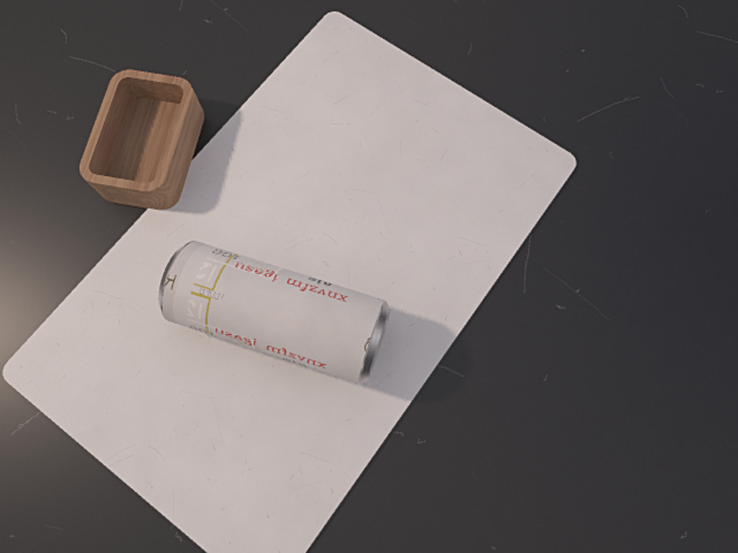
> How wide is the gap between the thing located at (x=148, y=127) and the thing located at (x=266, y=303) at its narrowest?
approximately 2 in
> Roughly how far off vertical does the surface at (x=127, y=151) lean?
approximately 90 degrees
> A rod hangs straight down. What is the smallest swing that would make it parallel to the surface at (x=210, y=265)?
approximately 69 degrees
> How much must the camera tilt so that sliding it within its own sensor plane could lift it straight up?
approximately 73 degrees
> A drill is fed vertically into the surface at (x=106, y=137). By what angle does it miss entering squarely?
approximately 90 degrees
